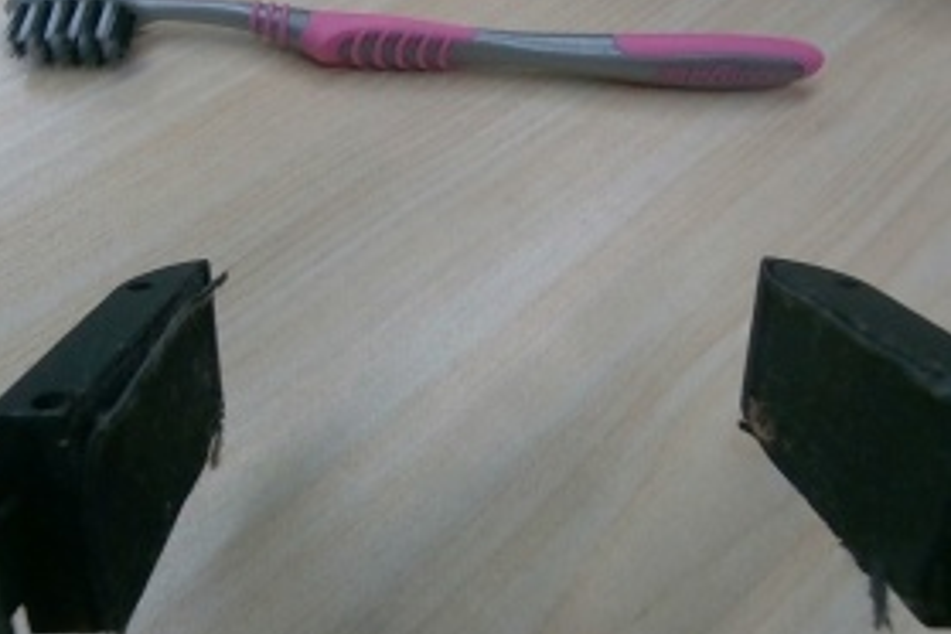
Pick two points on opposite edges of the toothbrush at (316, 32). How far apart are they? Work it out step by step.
Actual size ≈ 18.3 cm
Endpoints: (11, 21), (818, 52)
Apparent size = √((818 - 11)² + (52 - 21)²) = 808 px
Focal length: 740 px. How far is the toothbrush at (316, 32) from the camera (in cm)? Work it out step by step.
Distance from the camera = focal length × actual size / apparent size = 740 × 18.3 / 808 = 16.8 cm
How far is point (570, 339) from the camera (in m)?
0.138
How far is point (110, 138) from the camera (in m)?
0.158
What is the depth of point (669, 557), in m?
0.118
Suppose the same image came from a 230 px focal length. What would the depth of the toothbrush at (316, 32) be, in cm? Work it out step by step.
Distance from the camera = focal length × actual size / apparent size = 230 × 18.3 / 808 = 5.2 cm
